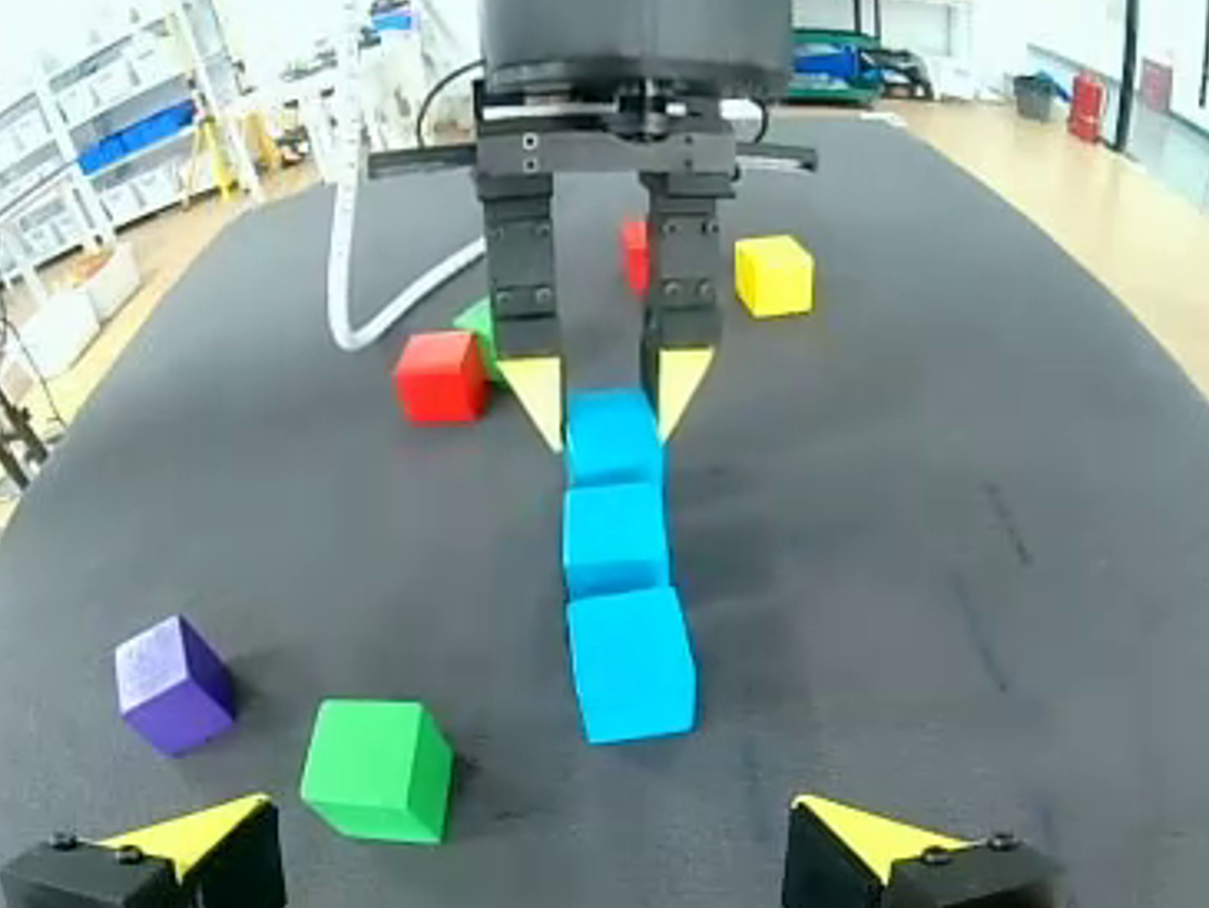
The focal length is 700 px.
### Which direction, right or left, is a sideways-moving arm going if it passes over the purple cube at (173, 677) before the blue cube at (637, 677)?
right

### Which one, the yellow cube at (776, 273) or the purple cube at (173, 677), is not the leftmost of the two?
the yellow cube

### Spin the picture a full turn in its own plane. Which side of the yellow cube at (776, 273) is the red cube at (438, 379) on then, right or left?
left

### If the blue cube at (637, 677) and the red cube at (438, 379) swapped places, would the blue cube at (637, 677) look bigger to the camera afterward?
no

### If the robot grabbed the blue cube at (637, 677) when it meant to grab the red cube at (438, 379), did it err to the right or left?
right

